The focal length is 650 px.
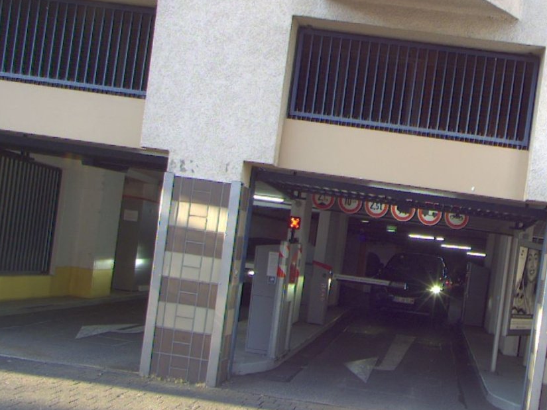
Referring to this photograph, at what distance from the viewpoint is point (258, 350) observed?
27.7 ft

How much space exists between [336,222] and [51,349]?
27.4 ft

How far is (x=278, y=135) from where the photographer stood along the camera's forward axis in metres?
6.95

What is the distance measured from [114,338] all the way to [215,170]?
11.4 ft

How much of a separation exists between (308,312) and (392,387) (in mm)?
4168

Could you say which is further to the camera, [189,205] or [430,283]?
[430,283]

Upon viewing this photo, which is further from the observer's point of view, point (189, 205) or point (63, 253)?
point (63, 253)

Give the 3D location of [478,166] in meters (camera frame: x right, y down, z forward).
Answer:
(2.09, -0.39, 6.53)

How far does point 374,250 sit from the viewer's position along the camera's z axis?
34481mm

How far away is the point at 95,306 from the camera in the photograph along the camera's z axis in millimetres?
12247

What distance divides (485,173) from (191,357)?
350 centimetres

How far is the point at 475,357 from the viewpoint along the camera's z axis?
1019 cm

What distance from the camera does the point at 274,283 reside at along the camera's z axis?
8.47 metres

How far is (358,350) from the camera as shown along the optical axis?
10.4 metres

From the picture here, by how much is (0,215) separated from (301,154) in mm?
7729

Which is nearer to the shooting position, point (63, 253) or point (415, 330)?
point (63, 253)

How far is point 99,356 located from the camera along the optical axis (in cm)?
800

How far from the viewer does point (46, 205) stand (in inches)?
550

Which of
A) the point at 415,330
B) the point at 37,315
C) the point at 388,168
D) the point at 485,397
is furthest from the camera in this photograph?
the point at 415,330

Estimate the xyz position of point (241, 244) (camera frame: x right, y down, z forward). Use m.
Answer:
(-0.32, 0.41, 7.07)

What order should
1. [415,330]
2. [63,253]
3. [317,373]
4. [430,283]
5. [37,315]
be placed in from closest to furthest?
[317,373], [37,315], [63,253], [415,330], [430,283]

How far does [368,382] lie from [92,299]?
20.4 feet

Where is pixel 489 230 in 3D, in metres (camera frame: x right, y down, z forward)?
(4.88, 0.51, 14.29)
